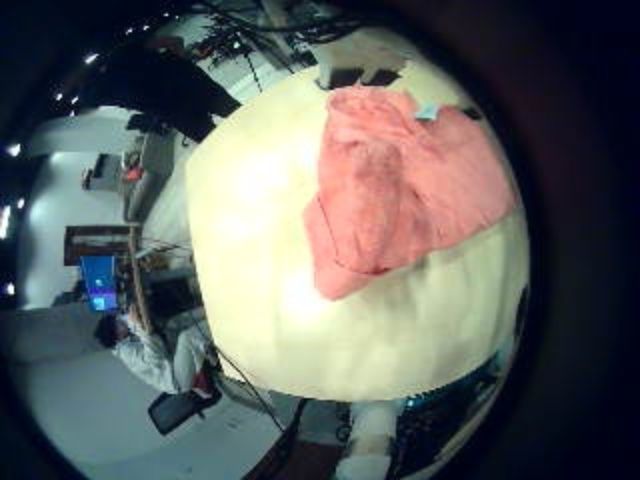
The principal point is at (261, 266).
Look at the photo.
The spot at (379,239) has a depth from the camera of 12 cm.
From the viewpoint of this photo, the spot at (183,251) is 199 cm away.
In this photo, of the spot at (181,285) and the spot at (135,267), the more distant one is the spot at (181,285).
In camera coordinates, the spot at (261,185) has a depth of 28 cm.
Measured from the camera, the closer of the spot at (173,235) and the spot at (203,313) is the spot at (203,313).
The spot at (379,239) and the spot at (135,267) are 118 cm apart.
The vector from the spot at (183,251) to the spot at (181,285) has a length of 49 cm.
